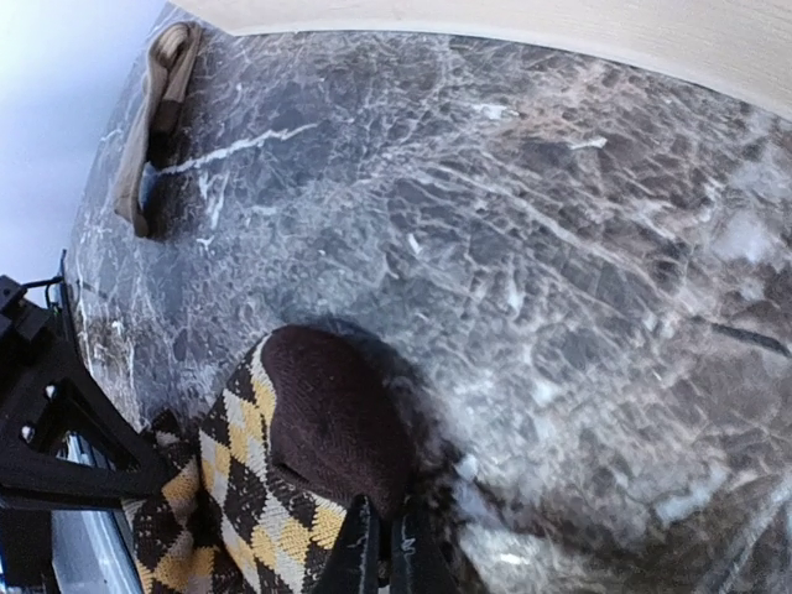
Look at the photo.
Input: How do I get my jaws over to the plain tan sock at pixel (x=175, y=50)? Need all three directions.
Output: left 15.6 cm, up 14.5 cm, forward 24.3 cm
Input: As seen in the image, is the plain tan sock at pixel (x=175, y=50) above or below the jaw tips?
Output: above
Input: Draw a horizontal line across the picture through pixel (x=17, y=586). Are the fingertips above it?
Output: yes
